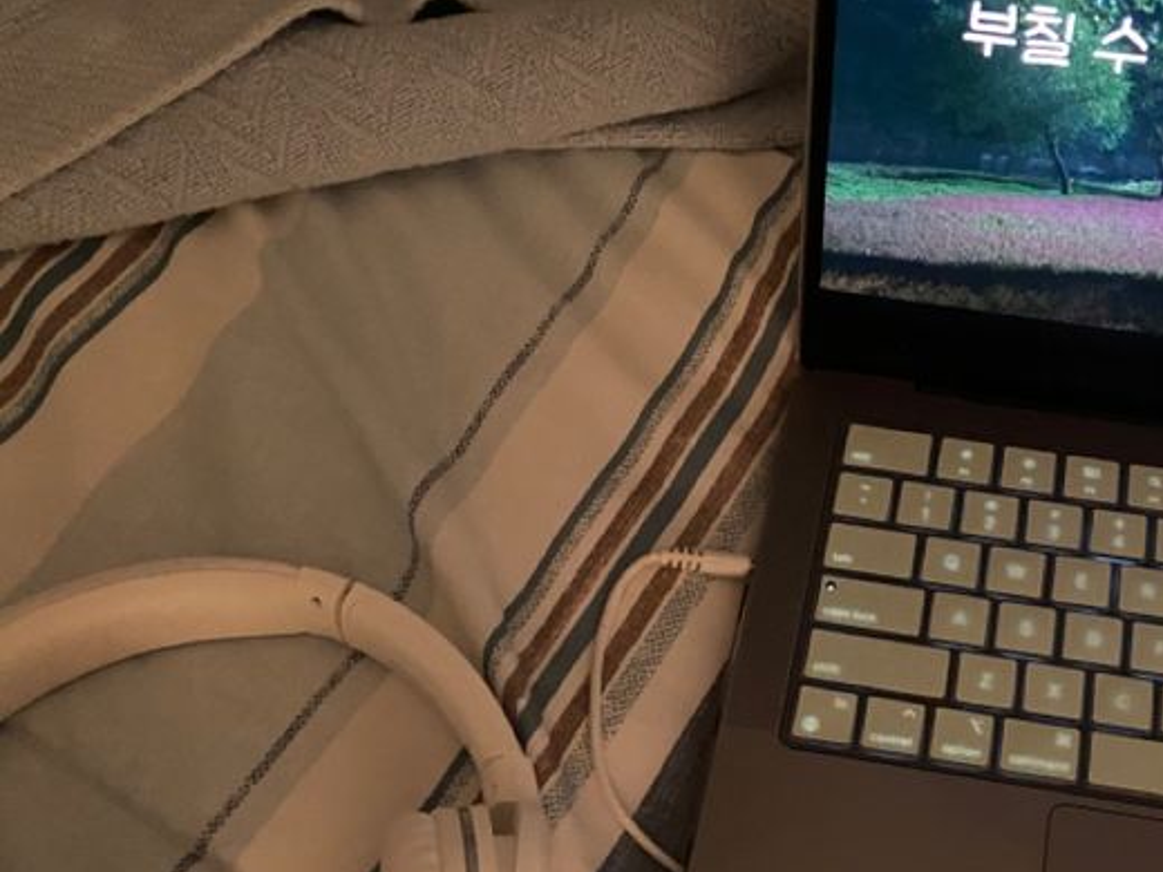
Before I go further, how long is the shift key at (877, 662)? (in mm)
Roughly 37 millimetres
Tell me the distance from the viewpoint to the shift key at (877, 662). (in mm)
Roughly 676 millimetres
